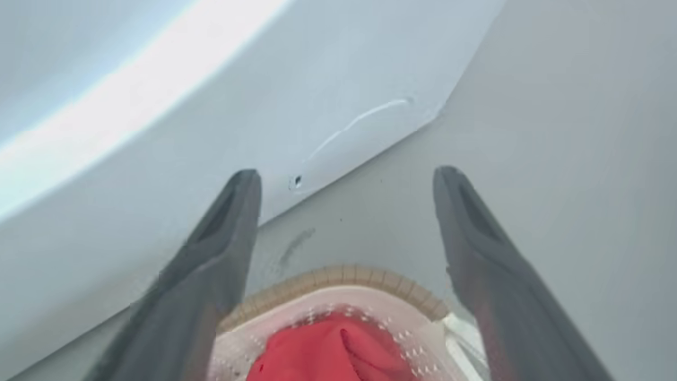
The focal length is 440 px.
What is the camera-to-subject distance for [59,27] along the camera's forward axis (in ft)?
0.45

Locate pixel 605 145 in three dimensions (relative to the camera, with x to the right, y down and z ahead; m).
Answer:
(0.280, -0.047, 0.454)

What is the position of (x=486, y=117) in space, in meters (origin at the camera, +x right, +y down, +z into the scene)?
(0.155, -0.076, 0.461)

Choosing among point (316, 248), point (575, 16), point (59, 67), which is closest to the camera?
point (59, 67)

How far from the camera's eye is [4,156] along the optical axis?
16.6 centimetres

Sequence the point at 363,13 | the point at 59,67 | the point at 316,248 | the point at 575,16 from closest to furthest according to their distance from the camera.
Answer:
1. the point at 59,67
2. the point at 363,13
3. the point at 316,248
4. the point at 575,16

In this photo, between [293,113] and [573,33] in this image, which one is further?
[573,33]

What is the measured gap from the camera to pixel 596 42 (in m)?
0.50

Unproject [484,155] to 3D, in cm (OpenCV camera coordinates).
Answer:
(14.7, -3.5, 44.6)

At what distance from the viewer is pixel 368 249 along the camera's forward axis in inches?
16.02

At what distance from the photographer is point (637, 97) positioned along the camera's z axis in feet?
1.56

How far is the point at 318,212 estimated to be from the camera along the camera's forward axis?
41.5cm

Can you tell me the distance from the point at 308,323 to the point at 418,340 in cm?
7.4

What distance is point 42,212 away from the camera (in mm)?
184

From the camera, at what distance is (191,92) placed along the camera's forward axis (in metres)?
0.17

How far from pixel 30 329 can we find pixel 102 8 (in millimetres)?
236

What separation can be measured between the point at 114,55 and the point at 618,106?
0.50 metres

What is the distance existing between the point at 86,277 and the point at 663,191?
0.51m

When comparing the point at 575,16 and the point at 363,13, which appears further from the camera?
the point at 575,16

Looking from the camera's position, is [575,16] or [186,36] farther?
[575,16]

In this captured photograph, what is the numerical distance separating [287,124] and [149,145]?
0.08 meters

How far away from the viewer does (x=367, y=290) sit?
0.27 metres

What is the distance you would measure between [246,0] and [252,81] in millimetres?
37
